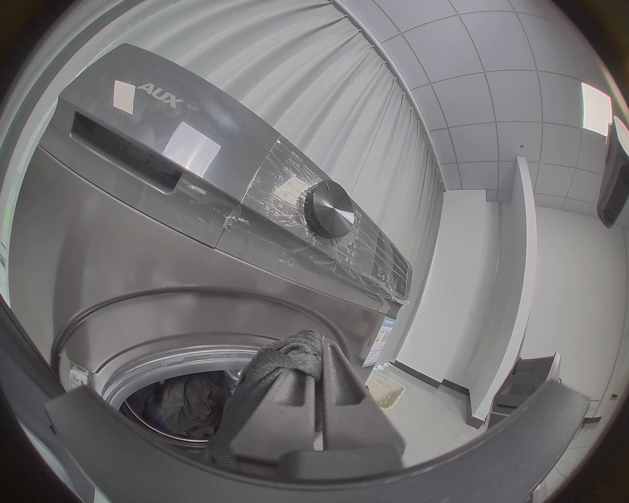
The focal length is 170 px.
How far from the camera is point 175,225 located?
0.102 metres

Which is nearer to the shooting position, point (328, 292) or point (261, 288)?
point (261, 288)

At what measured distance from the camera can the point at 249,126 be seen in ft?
0.409

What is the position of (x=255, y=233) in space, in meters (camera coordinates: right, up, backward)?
(-0.050, 0.014, -0.140)

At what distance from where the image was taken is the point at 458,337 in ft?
4.970

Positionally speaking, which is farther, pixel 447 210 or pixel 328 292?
pixel 447 210

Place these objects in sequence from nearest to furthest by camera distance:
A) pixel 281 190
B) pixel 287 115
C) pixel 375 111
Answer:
1. pixel 281 190
2. pixel 287 115
3. pixel 375 111

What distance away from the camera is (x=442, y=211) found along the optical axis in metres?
2.212

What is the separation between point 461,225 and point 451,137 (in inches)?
48.12

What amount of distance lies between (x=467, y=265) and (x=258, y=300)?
8.549ft

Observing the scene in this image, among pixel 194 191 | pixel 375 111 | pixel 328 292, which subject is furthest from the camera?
pixel 375 111

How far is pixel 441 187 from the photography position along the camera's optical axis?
7.172 ft

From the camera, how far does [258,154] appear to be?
0.431ft

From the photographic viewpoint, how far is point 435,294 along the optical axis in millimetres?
1882

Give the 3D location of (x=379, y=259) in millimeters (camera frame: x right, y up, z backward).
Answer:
(103, -14, -260)

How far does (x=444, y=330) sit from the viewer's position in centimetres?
165.2

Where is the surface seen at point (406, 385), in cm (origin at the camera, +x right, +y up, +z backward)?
(100.1, -147.4, -139.9)

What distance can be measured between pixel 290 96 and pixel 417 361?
2767 mm

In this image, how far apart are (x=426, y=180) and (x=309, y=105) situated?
5.503 feet

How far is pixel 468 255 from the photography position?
177.4 centimetres

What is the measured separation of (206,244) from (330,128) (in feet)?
3.245

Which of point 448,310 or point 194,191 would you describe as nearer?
point 194,191

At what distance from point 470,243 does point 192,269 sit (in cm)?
279.3
